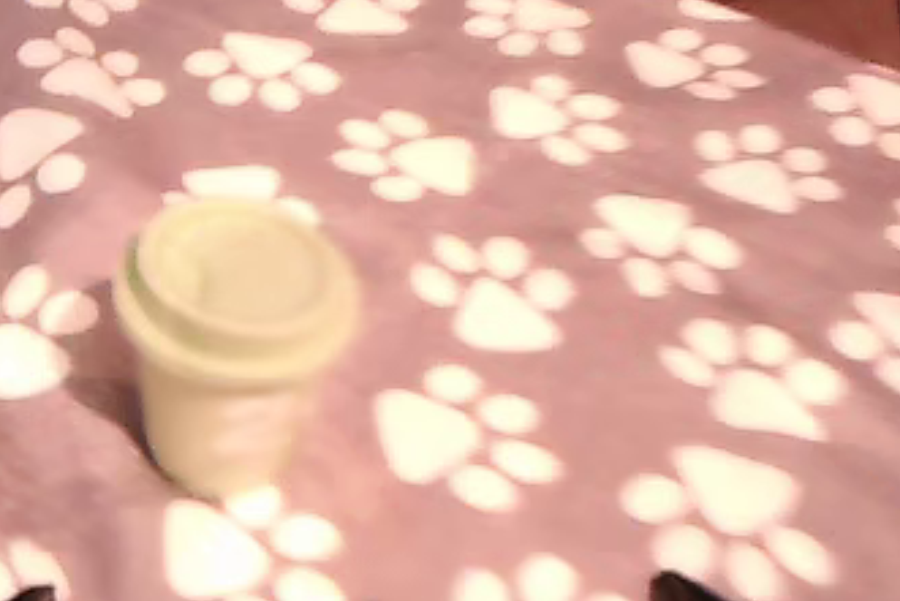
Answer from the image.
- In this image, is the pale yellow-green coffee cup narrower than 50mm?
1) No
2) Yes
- 2
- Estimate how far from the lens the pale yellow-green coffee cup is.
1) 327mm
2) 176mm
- 2
